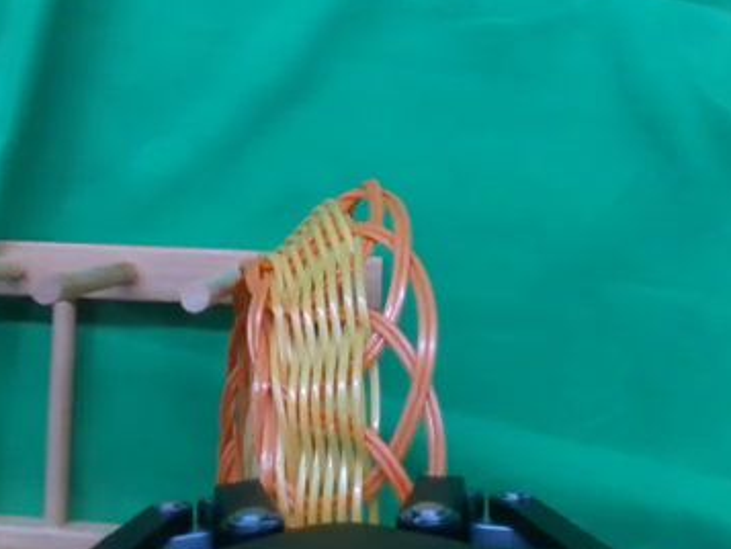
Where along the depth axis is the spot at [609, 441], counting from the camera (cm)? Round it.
approximately 38 centimeters
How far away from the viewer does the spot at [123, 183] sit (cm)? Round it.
approximately 37 centimeters
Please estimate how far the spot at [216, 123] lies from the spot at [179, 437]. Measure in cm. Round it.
approximately 13 centimeters
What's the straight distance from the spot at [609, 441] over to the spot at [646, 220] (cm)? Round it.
approximately 9 centimeters
